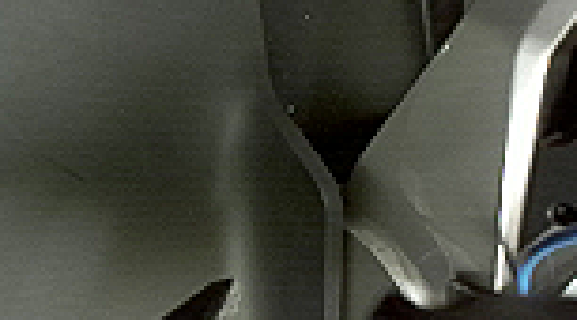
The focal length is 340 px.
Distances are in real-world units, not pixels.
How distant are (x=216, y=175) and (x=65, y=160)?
2.42 inches

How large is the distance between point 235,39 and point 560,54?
0.125 m

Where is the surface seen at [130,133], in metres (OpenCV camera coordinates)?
(-0.066, -0.011, 0.138)

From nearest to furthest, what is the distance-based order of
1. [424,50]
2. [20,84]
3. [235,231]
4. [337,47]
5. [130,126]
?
[20,84] < [130,126] < [235,231] < [337,47] < [424,50]

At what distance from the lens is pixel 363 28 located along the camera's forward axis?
25.0cm

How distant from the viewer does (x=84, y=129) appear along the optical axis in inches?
5.06

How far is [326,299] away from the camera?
0.161m

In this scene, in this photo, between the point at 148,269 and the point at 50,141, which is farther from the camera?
the point at 148,269

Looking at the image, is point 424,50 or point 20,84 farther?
point 424,50

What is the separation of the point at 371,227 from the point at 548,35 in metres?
0.097

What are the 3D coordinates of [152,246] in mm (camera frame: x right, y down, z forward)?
(-60, 39, 148)

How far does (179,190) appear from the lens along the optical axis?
0.152 m

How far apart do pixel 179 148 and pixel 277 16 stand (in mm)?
110

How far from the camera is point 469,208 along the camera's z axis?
0.424 ft

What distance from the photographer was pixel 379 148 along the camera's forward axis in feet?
0.496

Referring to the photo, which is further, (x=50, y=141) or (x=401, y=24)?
(x=401, y=24)

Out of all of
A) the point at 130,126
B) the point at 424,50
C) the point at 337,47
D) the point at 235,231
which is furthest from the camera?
the point at 424,50

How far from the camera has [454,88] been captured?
0.129 m

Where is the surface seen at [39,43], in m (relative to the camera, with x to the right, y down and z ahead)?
(-0.089, -0.042, 0.117)

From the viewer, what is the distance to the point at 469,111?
126 mm

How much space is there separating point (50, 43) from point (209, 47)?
61 millimetres

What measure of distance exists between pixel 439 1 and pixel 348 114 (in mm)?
128

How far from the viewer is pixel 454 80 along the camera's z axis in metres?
0.129
